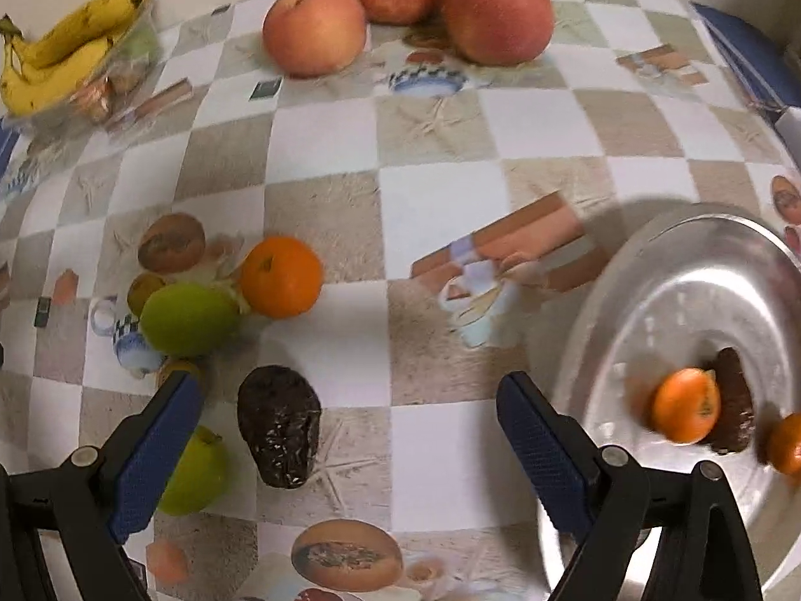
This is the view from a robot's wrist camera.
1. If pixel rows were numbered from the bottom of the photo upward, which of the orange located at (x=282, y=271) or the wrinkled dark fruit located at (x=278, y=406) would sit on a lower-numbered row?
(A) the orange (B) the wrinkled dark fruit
B
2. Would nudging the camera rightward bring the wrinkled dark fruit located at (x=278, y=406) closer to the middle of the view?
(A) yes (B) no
B
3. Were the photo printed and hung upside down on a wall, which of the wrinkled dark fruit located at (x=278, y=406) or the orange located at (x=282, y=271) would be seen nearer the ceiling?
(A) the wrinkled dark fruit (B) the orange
A
